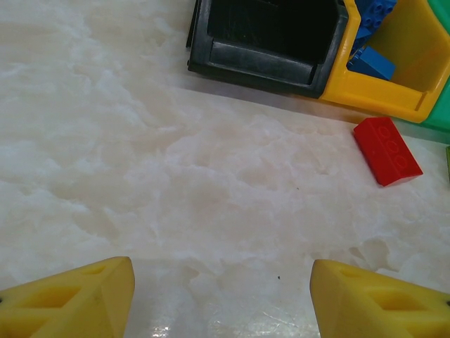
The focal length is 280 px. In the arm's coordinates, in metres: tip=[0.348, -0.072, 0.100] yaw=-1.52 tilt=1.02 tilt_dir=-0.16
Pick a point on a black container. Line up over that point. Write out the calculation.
Black container: pixel (268, 58)
Spot straight below the gripper: (175, 297)
Error right in the picture ~ 0.052 m
Error up in the picture ~ 0.177 m
Picture right, in the arm's axes = (cos(yaw), sin(yaw)) = (cos(-1.52), sin(-1.52)) = (0.051, -0.999)
Picture up, in the arm's axes = (-sin(yaw), cos(yaw)) = (0.999, 0.051)
Move = error right * picture right + error up * picture up = 0.052 * (0.051, -0.999) + 0.177 * (0.999, 0.051) = (0.179, -0.043) m
Goal = tip + move = (0.348, -0.072) + (0.179, -0.043) = (0.527, -0.115) m
Length of the move = sqrt(0.179**2 + (-0.043)**2) = 0.184 m
Lined up before moving (within 0.02 m)? 0.184 >= 0.02, so no
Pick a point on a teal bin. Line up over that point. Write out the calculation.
Teal bin: pixel (438, 120)
Spot straight below the gripper: (175, 297)
Error right in the picture ~ 0.249 m
Error up in the picture ~ 0.171 m
Picture right, in the arm's axes = (cos(yaw), sin(yaw)) = (cos(-1.52), sin(-1.52)) = (0.051, -0.999)
Picture up, in the arm's axes = (-sin(yaw), cos(yaw)) = (0.999, 0.051)
Move = error right * picture right + error up * picture up = 0.249 * (0.051, -0.999) + 0.171 * (0.999, 0.051) = (0.184, -0.240) m
Goal = tip + move = (0.348, -0.072) + (0.184, -0.240) = (0.532, -0.312) m
Length of the move = sqrt(0.184**2 + (-0.240)**2) = 0.302 m
Lined up before moving (within 0.02 m)? 0.302 >= 0.02, so no
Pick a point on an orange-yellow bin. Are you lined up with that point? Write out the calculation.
Orange-yellow bin: pixel (411, 38)
Spot straight below the gripper: (175, 297)
Error right in the picture ~ 0.218 m
Error up in the picture ~ 0.253 m
Picture right, in the arm's axes = (cos(yaw), sin(yaw)) = (cos(-1.52), sin(-1.52)) = (0.051, -0.999)
Picture up, in the arm's axes = (-sin(yaw), cos(yaw)) = (0.999, 0.051)
Move = error right * picture right + error up * picture up = 0.218 * (0.051, -0.999) + 0.253 * (0.999, 0.051) = (0.264, -0.205) m
Goal = tip + move = (0.348, -0.072) + (0.264, -0.205) = (0.612, -0.277) m
Length of the move = sqrt(0.264**2 + (-0.205)**2) = 0.334 m
Lined up (within 0.02 m)? 0.334 >= 0.02, so no
